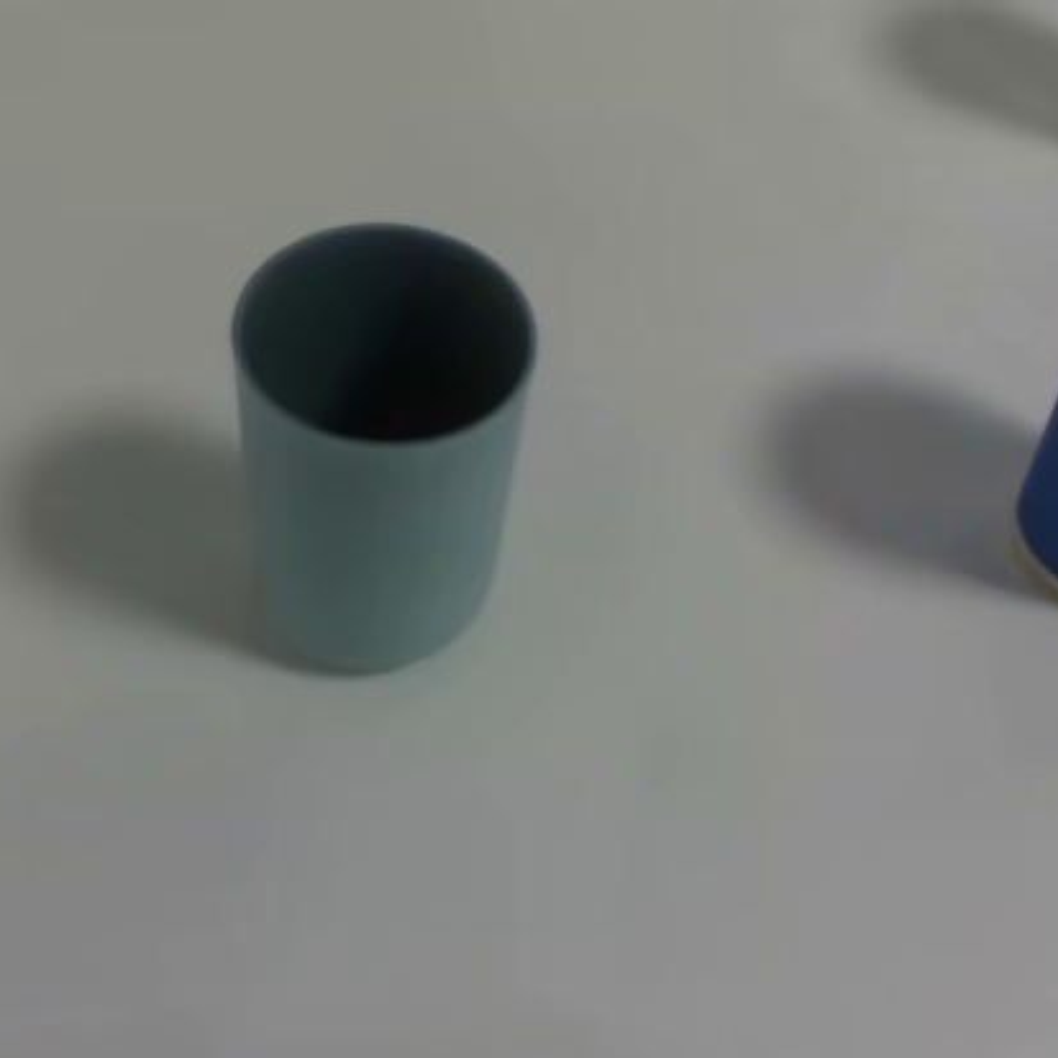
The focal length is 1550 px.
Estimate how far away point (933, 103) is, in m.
0.559
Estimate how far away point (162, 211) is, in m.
0.506
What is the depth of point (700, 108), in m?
0.553
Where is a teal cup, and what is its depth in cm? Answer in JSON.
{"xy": [385, 344], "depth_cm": 37.8}
